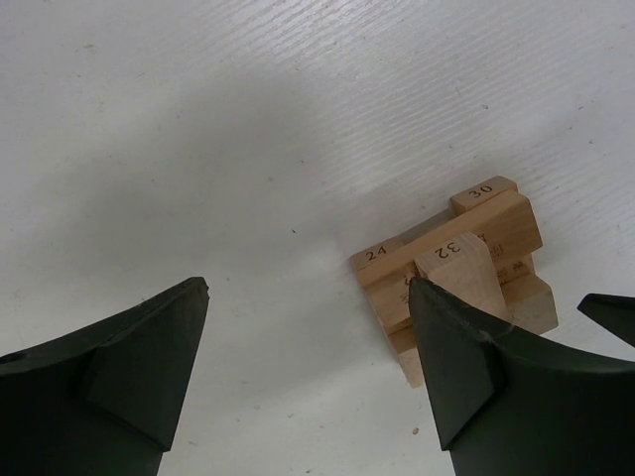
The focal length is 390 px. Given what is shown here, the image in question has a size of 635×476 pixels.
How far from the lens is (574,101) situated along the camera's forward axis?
0.547 ft

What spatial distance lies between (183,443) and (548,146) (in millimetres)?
241

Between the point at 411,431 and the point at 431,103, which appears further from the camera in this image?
the point at 411,431

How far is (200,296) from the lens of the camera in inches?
5.73

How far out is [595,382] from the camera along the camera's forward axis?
0.047 metres

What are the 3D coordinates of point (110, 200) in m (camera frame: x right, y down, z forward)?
(-0.086, -0.018, 0.158)

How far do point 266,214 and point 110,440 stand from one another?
10.4cm

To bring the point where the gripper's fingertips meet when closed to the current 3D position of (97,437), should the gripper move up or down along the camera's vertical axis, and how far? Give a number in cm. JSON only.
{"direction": "down", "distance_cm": 2.4}

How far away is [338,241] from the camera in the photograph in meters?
0.179

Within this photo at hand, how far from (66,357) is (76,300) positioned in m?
0.115

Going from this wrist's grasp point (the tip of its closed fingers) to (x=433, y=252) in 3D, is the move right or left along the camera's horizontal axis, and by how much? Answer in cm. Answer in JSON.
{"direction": "right", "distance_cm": 5.0}

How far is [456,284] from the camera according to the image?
145mm

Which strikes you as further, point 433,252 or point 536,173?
point 536,173

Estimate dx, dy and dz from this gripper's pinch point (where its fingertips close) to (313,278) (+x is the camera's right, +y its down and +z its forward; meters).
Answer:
(0.002, 0.000, 0.035)

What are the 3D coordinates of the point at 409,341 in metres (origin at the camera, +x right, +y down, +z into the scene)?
(0.040, 0.045, 0.176)

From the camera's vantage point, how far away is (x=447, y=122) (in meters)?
0.163

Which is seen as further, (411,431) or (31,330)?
(411,431)

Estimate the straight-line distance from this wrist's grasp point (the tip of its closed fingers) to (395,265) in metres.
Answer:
0.038

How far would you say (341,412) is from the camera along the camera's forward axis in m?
0.221

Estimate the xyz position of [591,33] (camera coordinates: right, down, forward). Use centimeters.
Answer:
(11.0, -8.6, 15.6)

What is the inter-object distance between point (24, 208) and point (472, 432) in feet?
0.581

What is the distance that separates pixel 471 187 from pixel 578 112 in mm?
56

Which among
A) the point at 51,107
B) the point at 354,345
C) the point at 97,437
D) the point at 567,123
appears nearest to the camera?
the point at 97,437

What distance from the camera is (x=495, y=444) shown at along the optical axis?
7.6 centimetres

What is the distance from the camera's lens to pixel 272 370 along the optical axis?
20.3 centimetres

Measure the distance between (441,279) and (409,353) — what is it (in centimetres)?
4.7

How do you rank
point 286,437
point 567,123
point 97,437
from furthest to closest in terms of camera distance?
point 286,437, point 567,123, point 97,437
